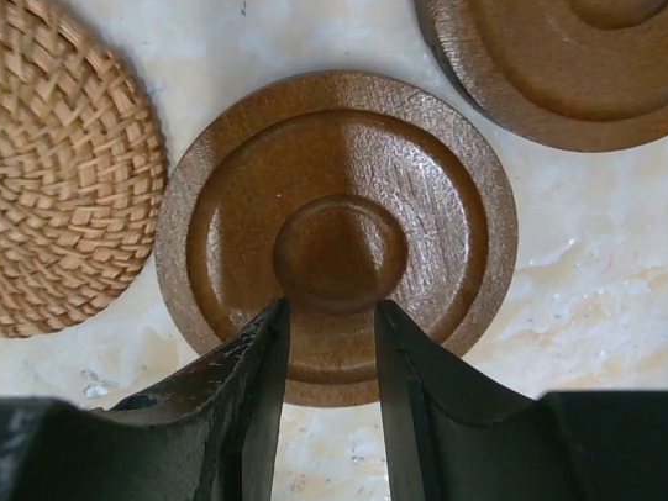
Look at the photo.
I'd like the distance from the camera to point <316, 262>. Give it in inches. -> About 6.0 in.
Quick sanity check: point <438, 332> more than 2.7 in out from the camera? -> Yes.
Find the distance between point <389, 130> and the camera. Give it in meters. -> About 0.135 m.
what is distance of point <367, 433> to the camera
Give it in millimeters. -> About 191 mm.
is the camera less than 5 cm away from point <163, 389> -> No.
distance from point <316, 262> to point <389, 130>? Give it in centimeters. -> About 4.6 cm.
